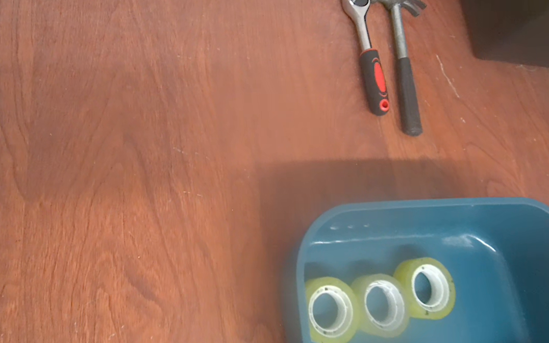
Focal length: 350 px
depth at the spot at <71, 63> (inches)	12
foreground pick, the spot at <545, 170> vs the spot at <9, 95>	spot at <9, 95>
distant one of the spot at <510, 114>, the spot at <28, 105>	spot at <510, 114>
distance between the spot at <545, 170> and the spot at <9, 95> (inches)	21
sensor-to-spot at <58, 56> distance (inches)	11
distance between the spot at <171, 114> and the spot at <28, 105> (inches)	5
the spot at <171, 114> depth estimate (inches)	12
